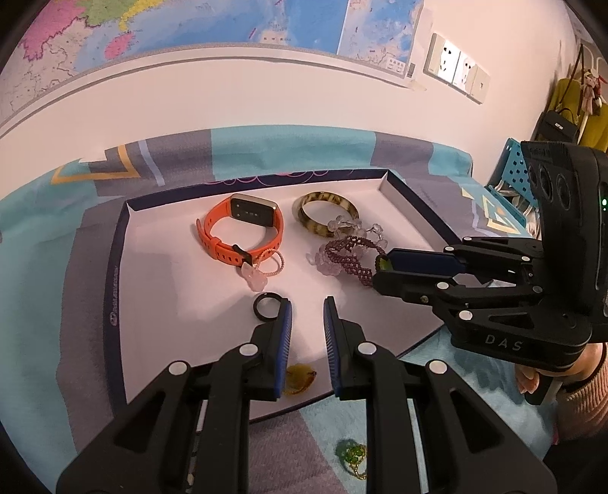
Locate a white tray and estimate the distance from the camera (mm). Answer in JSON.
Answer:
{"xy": [114, 288], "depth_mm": 112}

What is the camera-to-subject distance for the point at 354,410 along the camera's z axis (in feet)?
0.374

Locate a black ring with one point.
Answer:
(268, 306)

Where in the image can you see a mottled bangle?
(326, 212)

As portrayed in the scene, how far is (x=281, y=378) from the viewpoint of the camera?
2.82 inches

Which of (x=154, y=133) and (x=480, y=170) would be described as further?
(x=480, y=170)

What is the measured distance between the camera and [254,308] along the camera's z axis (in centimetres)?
14.8

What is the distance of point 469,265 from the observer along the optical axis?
0.141m

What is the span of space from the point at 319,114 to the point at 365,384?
1.078 ft

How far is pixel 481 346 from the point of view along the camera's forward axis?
78 millimetres

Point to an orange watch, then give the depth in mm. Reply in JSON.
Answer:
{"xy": [243, 231], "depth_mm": 196}

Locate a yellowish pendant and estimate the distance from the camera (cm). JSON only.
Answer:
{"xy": [300, 377], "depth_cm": 11.5}

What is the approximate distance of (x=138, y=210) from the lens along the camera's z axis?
17.0 cm

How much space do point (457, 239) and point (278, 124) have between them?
26.3 centimetres

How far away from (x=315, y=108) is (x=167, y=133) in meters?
0.203

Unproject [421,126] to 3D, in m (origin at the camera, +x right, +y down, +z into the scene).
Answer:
(0.228, -0.236, 0.378)

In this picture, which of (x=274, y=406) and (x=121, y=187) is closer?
(x=274, y=406)

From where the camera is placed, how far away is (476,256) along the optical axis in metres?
0.134

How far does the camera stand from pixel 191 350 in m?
0.121

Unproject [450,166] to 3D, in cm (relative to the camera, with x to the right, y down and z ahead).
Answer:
(34.6, -19.0, 45.9)

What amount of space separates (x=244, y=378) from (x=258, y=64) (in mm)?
302

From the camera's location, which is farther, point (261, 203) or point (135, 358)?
point (261, 203)
